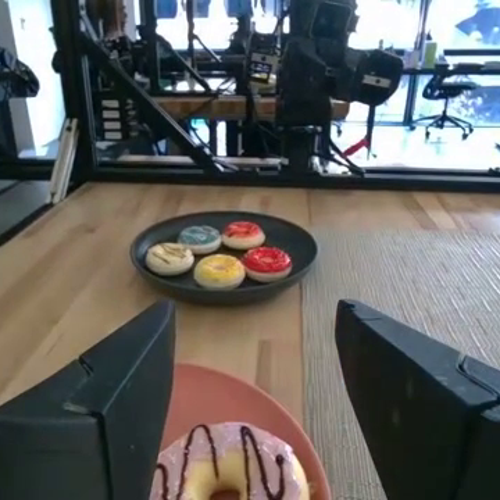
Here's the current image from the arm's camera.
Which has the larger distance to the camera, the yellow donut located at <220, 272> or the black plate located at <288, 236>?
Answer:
That's the black plate.
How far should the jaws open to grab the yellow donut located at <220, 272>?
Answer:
Looks like 48 millimetres.
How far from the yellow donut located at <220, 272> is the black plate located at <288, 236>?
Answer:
roughly 119 millimetres
